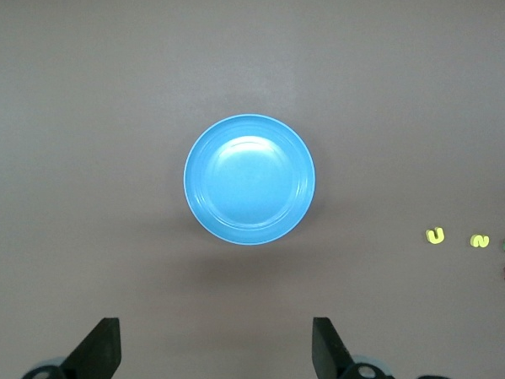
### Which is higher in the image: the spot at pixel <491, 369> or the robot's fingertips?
In the image, the robot's fingertips appear higher than the spot at pixel <491, 369>.

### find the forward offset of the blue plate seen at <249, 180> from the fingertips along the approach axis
Estimated 35.2 centimeters.

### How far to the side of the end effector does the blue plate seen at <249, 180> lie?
Roughly 2.7 centimeters right for the blue plate seen at <249, 180>.

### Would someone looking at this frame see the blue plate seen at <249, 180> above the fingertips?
Yes.

